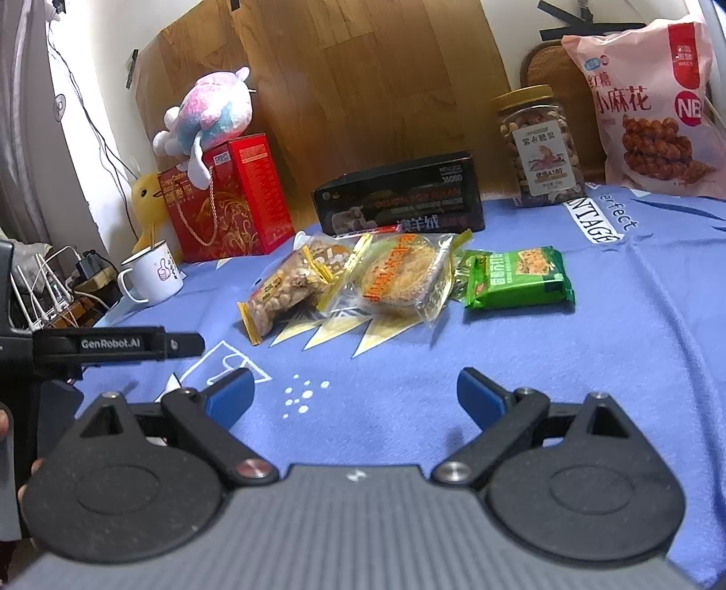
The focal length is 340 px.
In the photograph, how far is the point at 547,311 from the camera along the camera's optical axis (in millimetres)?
196

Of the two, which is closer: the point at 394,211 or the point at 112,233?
the point at 394,211

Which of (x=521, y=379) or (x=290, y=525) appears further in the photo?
(x=521, y=379)

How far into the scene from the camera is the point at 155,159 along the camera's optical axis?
2.152 ft

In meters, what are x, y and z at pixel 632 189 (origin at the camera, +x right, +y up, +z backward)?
(0.359, 0.136, -0.312)

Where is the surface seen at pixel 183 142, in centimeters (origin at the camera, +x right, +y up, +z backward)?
(-27.3, 24.1, -45.0)

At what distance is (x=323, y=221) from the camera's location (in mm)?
422

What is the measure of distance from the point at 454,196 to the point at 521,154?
115 millimetres

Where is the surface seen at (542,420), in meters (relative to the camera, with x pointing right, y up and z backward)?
(0.050, -0.034, -0.077)

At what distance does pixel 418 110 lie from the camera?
1.507ft

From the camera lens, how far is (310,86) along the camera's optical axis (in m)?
0.482

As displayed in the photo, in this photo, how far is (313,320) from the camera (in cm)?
28.6

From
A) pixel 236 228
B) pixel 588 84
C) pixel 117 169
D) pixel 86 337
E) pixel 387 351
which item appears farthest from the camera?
pixel 117 169

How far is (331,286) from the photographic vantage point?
28.2cm

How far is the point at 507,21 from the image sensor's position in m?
0.338

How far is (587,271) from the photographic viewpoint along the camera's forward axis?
21.0 centimetres

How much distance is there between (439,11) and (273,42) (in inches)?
11.03

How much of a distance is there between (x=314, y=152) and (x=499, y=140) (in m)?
0.308

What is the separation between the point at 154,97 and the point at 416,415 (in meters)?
0.808

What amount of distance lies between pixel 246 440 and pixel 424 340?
0.128m

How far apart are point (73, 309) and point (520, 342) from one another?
904mm

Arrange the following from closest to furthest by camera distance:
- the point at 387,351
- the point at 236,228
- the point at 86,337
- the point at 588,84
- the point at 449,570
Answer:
the point at 449,570, the point at 86,337, the point at 387,351, the point at 588,84, the point at 236,228

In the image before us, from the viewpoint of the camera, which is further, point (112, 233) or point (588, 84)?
point (112, 233)
